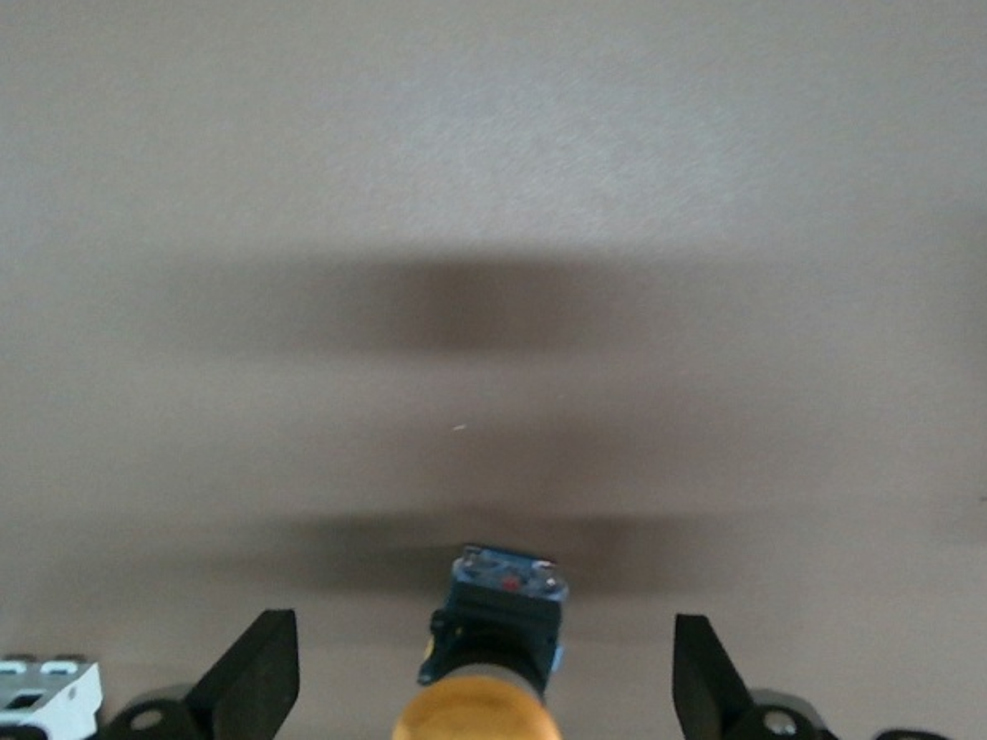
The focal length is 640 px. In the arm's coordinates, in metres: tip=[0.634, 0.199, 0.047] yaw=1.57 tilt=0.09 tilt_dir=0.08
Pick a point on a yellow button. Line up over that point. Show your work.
Yellow button: pixel (479, 739)
Spot straight below the gripper: (491, 631)
Offset right in the image ≈ -0.002 m
Offset up in the image ≈ -0.011 m
Image right, in the arm's axes = (cos(yaw), sin(yaw)) = (cos(1.57), sin(1.57)) = (0.001, 1.000)
Image up, in the arm's axes = (-sin(yaw), cos(yaw)) = (-1.000, 0.001)
Move = offset right × image right + offset up × image up = -0.002 × (0.001, 1.000) + (-0.011) × (-1.000, 0.001) = (0.011, -0.002) m
Target = tip + move = (0.634, 0.199) + (0.011, -0.002) = (0.645, 0.197) m
Distance to move = √(0.011² + (-0.002)²) = 0.011 m
Lined up before the move (within 0.02 m)? 0.011 < 0.02, so yes
